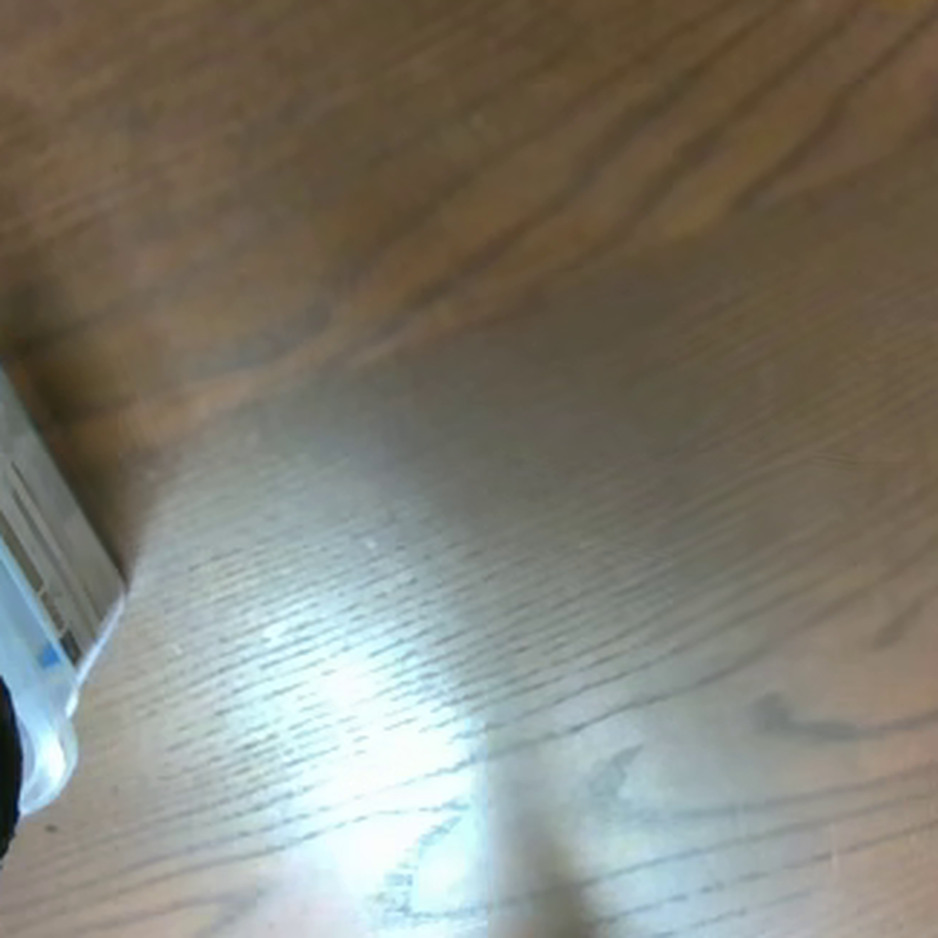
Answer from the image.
What depth does the camera see the container located at [15, 604] at? No need to be exact.
=> 260 mm.
What direction, left or right, puts the gripper in line with the container located at [15, 604]?
=> Left.
